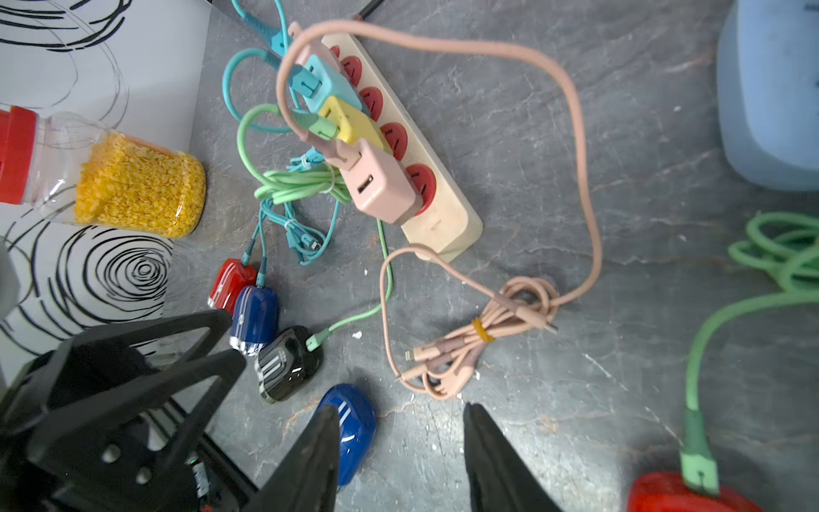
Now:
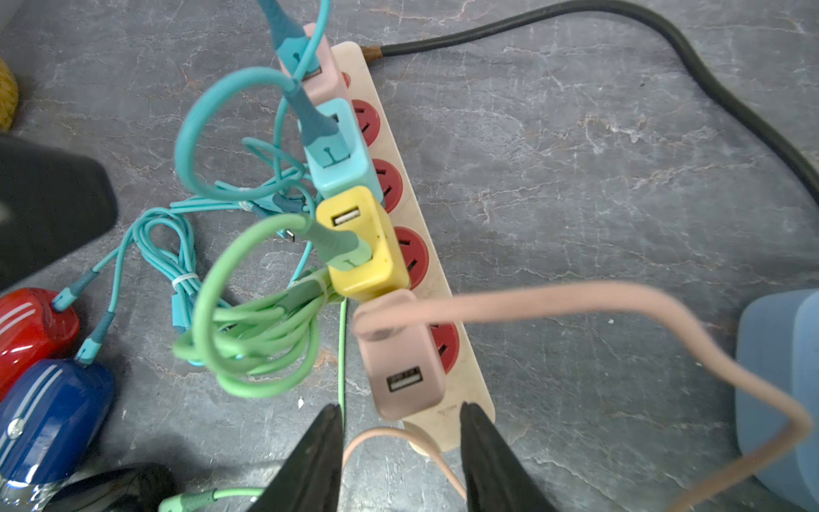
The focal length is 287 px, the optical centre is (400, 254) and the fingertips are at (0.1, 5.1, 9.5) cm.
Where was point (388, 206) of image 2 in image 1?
[373, 115]
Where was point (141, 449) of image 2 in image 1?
[295, 326]
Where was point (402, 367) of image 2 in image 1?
[363, 178]
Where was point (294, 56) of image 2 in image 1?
[280, 45]
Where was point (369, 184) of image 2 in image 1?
[338, 95]
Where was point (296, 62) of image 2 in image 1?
[284, 48]
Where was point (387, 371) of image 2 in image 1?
[356, 184]
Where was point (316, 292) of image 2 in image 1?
[325, 169]
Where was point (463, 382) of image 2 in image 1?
[443, 203]
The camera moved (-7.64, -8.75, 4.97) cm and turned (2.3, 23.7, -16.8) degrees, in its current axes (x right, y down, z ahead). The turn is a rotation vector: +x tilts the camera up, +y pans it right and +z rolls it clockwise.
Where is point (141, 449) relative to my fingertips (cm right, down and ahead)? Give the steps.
Match in image 1: (295, 326)
Lens distortion: small
With the camera's turn undone = (295, 326) rotated by (-2.3, -23.7, 16.8) degrees = (97, 298)
Parallax in y = 298 − 449 = -151 px
Pixels from centre = 298 − 254 = 44 px
Depth = (focal length × move down − pixels from centre × move ahead) / parallax = (287 × (-8.75) − 44 × 4.97) / (-151) = (-2511.25 − 218.68) / (-151) = -2729.93 / (-151) = 18.1 cm
Right of the camera ≈ -16.4 cm
Down from the camera ≈ 11.5 cm
From the fingertips = (right, down, depth) − fingertips = (-16.4, 11.5, 18.1) − (0.1, 5.1, 9.5) = (-16.5, 6.4, 8.6) cm
Would the fingertips close on that exact spot? no
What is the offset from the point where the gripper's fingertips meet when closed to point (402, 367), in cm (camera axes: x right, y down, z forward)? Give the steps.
Match in image 1: (363, 178)
Lens distortion: small
With the camera's turn undone = (363, 178) rotated by (-2.3, -23.7, 16.8) degrees = (258, 154)
Parallax in y = 154 − 367 = -213 px
Pixels from centre = 154 − 254 = -100 px
Depth = (focal length × move down − pixels from centre × move ahead) / parallax = (287 × (-8.75) − (-100) × 4.97) / (-213) = (-2511.25 − (-497)) / (-213) = -2014.25 / (-213) = 9.5 cm
Right of the camera ≈ 0.1 cm
Down from the camera ≈ 3.5 cm
From the fingertips = (right, down, depth) − fingertips = (0.1, 3.5, 9.5) − (0.1, 5.1, 9.5) = (0.0, -1.6, 0.0) cm
Would the fingertips close on that exact spot? maybe
